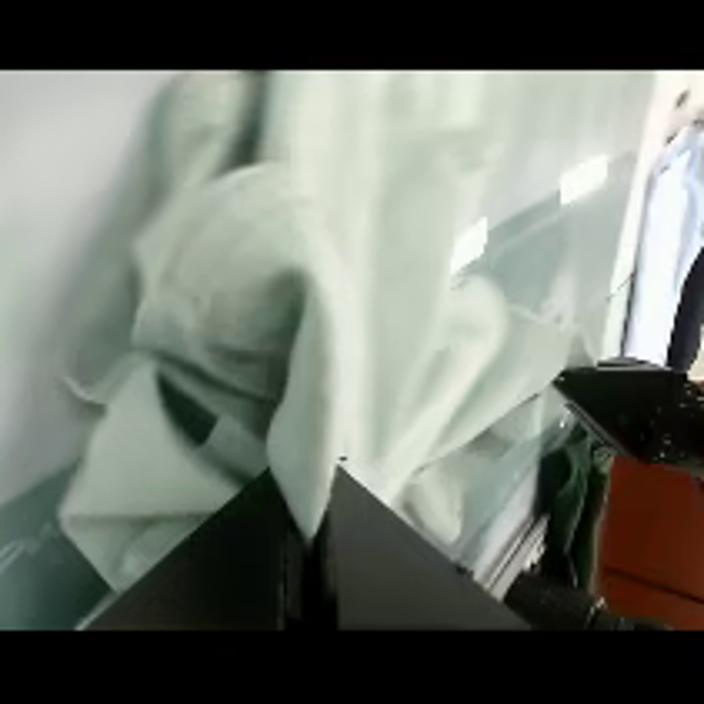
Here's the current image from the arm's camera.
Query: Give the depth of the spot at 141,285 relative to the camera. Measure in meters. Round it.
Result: 0.24 m from the camera.
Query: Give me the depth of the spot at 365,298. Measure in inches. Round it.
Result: Depth: 14 in.
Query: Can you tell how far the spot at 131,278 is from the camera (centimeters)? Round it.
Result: Somewhere near 24 cm.
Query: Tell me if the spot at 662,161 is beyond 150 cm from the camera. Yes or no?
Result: No.
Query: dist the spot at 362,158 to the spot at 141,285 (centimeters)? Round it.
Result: 12 cm or so.
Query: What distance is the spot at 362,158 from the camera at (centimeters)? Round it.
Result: Depth: 33 cm.
